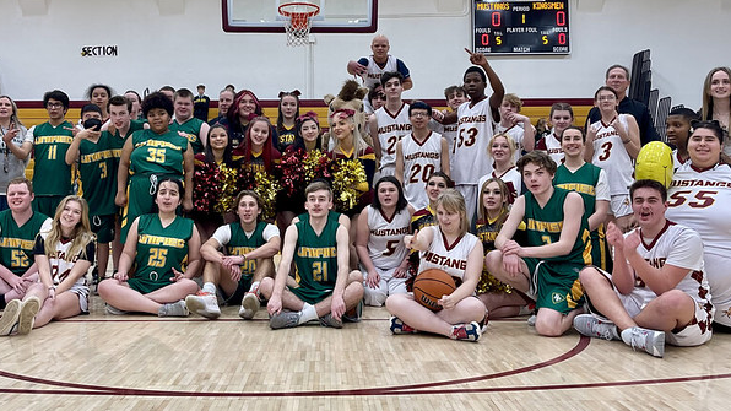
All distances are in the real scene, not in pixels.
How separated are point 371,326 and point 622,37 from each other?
469 inches

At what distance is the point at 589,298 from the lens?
4073 millimetres

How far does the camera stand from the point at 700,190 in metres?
4.08

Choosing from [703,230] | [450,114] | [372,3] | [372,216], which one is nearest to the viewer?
[703,230]

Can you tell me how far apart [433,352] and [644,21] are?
12725mm

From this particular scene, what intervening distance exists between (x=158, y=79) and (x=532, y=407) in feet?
41.3

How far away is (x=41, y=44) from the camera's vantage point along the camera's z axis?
1323 centimetres

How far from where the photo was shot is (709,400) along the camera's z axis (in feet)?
8.91

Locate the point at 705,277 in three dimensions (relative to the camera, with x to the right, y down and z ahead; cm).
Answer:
(209, 44, 384)

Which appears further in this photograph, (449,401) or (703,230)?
(703,230)

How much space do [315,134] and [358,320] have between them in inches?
77.9

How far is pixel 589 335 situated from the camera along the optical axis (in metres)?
4.06

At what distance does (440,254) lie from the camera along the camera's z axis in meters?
4.24

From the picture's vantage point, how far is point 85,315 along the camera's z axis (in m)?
4.71

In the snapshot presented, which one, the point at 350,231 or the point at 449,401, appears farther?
the point at 350,231

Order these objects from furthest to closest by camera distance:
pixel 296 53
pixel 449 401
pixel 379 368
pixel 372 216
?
pixel 296 53 → pixel 372 216 → pixel 379 368 → pixel 449 401

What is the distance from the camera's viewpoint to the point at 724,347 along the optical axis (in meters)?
3.78

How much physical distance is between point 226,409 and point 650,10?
1419cm

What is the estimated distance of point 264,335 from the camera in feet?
13.3

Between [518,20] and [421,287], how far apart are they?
36.0 ft

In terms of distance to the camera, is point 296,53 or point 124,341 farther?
point 296,53

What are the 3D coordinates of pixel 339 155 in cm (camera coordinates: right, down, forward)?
(-25, -47, 572)

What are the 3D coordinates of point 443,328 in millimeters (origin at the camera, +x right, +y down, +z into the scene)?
(504, 799, 3989)
